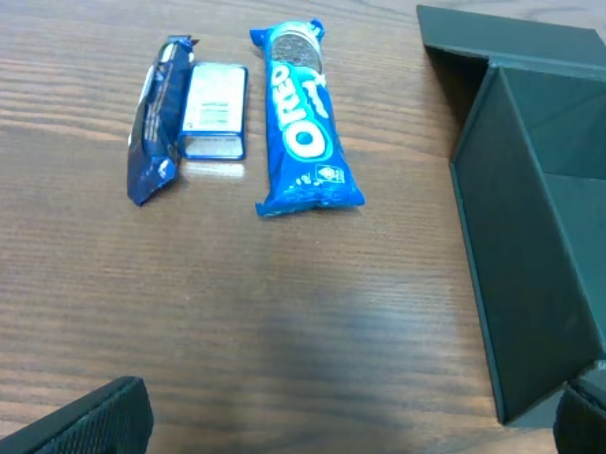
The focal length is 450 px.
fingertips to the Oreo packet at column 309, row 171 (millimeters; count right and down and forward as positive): -22, -2, 167
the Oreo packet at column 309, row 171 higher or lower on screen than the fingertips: higher
